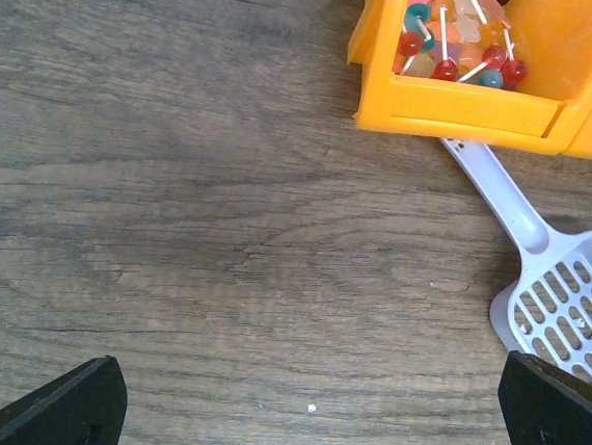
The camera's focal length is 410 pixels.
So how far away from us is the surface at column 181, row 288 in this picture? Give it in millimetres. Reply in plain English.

From the viewpoint of this photo, the surface at column 181, row 288 is 202 millimetres away.

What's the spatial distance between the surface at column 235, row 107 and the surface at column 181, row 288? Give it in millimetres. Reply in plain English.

From the surface at column 235, row 107 to the surface at column 181, row 288 it is 102 millimetres.

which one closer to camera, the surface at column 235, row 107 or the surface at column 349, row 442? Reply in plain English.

The nearer to the camera, of the surface at column 235, row 107 and the surface at column 349, row 442, is the surface at column 349, row 442.

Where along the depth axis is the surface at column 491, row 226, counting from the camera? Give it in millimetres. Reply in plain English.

The surface at column 491, row 226 appears at a camera distance of 237 millimetres.

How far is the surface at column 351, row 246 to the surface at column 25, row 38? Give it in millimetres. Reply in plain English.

Going straight from the surface at column 351, row 246 to the surface at column 25, row 38 covers 204 millimetres.

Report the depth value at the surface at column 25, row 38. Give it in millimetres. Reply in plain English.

Seen from the camera, the surface at column 25, row 38 lies at a depth of 219 millimetres.

